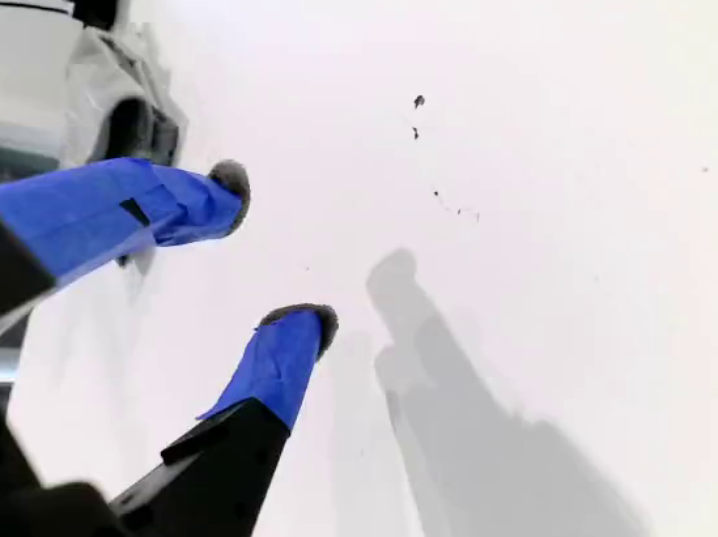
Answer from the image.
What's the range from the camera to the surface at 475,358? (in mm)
126 millimeters

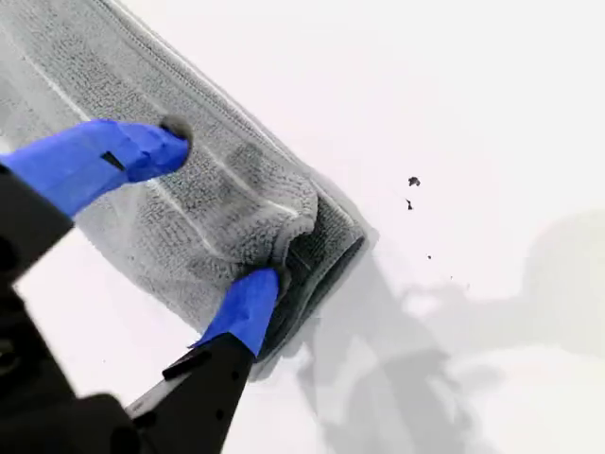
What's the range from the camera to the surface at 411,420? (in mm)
168 millimeters

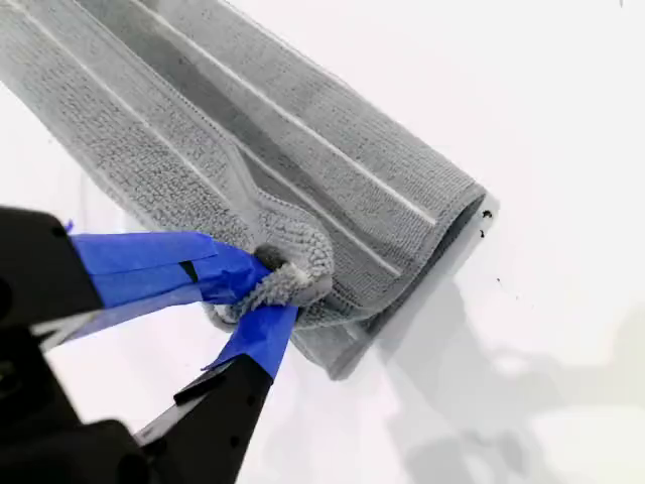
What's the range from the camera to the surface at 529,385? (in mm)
189 millimeters

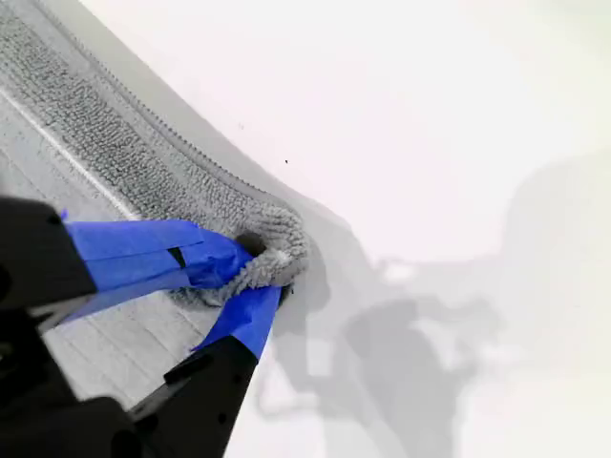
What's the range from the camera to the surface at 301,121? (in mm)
145 millimeters

